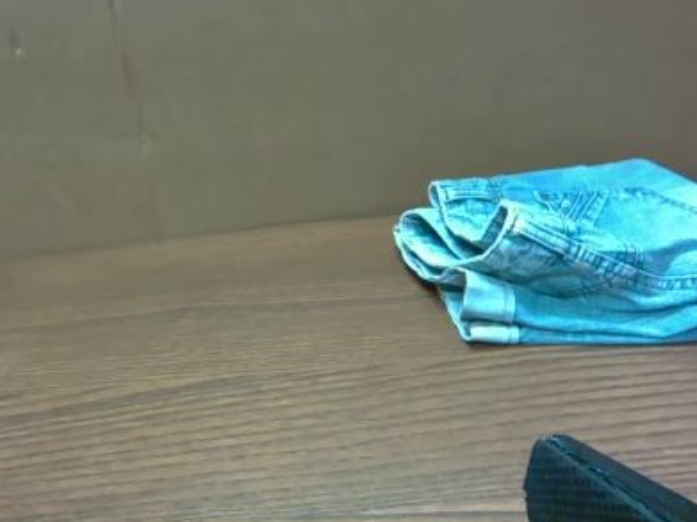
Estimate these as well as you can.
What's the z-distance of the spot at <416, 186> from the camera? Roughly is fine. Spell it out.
sixty-three centimetres

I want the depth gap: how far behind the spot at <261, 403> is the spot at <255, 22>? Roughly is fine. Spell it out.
fifteen centimetres

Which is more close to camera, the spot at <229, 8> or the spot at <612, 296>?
the spot at <612, 296>

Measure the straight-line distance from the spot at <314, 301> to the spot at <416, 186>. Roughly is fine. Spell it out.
twenty-one centimetres

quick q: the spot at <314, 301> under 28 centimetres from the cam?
nope

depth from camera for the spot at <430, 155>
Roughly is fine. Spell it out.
sixty-two centimetres

